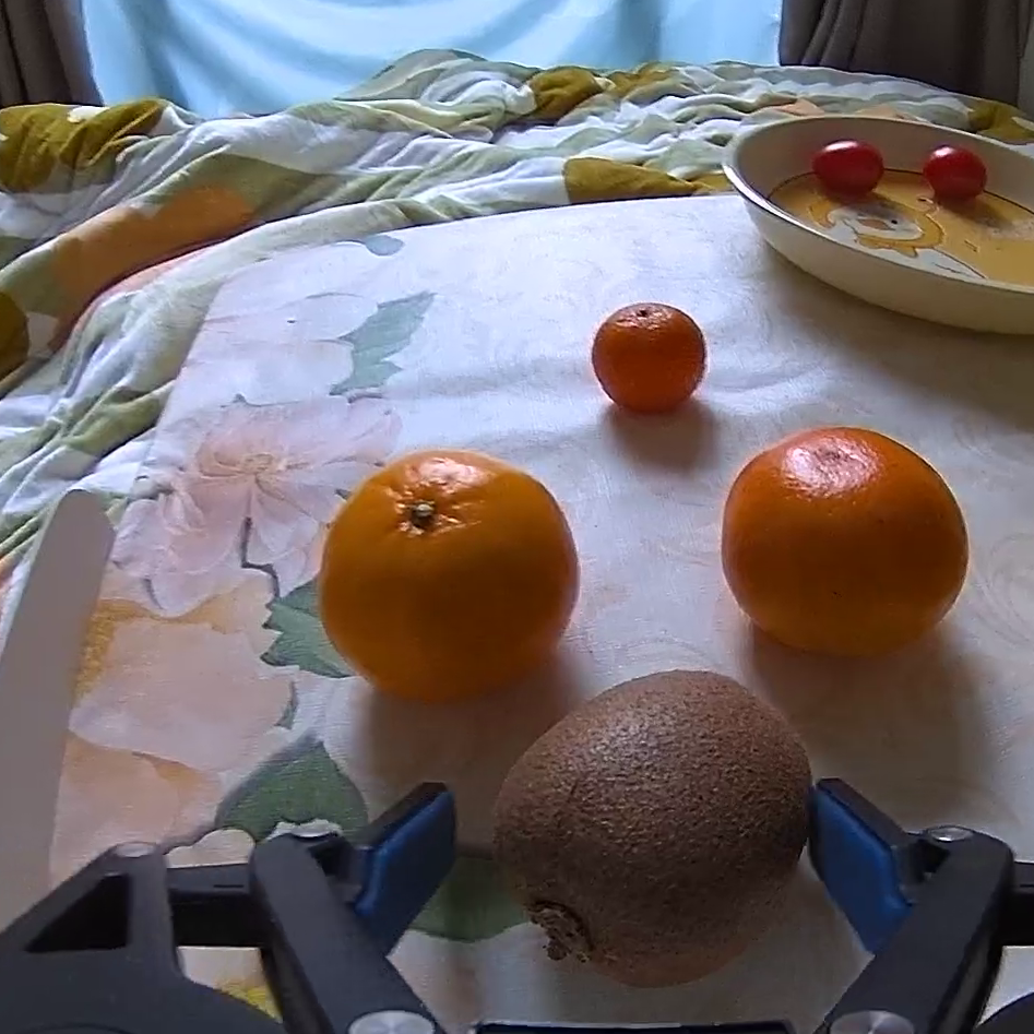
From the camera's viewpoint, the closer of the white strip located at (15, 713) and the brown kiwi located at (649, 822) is the brown kiwi.
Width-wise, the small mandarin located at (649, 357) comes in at 4 cm.
